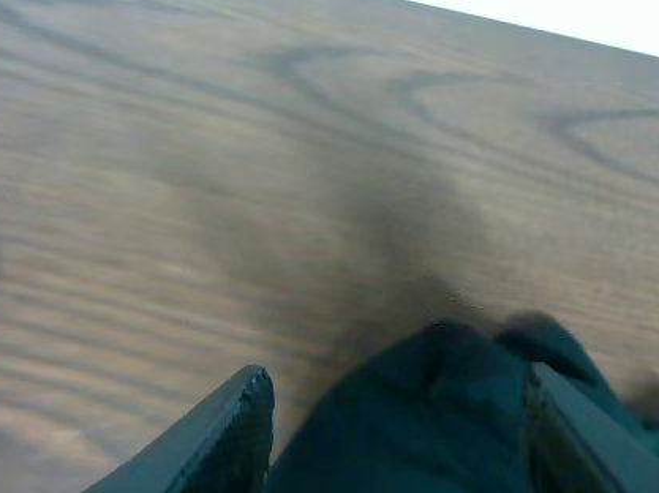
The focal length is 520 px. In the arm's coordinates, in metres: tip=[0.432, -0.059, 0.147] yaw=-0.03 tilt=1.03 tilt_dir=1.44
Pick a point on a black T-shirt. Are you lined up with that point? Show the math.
Black T-shirt: at (462, 408)
Spot straight below the gripper: (322, 473)
Gap right in the picture ~ 0.063 m
Gap up in the picture ~ 0.029 m
Picture right, in the arm's axes = (cos(yaw), sin(yaw)) = (cos(-0.03), sin(-0.03)) = (1.000, -0.030)
Picture up, in the arm's axes = (-sin(yaw), cos(yaw)) = (0.030, 1.000)
Move = gap right * picture right + gap up * picture up = 0.063 * (1.000, -0.030) + 0.029 * (0.030, 1.000) = (0.064, 0.027) m
New position = tip + move = (0.432, -0.059) + (0.064, 0.027) = (0.496, -0.032) m
Length of the move = sqrt(0.064**2 + 0.027**2) = 0.069 m
Lined up (within 0.02 m)? 0.069 >= 0.02, so no
